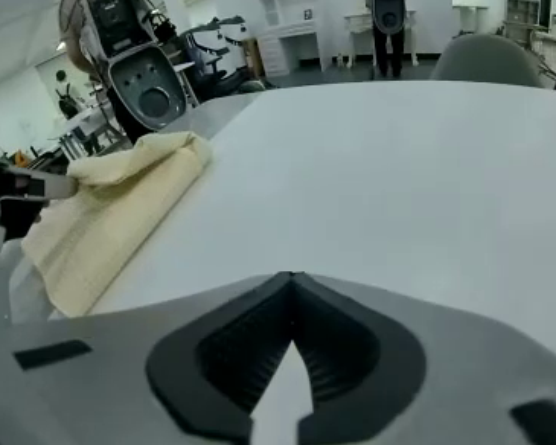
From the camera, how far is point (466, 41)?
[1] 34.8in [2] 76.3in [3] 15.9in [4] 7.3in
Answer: [3] 15.9in
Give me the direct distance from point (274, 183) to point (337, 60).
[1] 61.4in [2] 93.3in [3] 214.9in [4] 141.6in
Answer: [4] 141.6in
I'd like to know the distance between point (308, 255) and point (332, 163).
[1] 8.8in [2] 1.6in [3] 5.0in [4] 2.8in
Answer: [3] 5.0in
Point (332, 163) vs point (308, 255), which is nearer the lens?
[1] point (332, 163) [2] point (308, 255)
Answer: [2] point (308, 255)
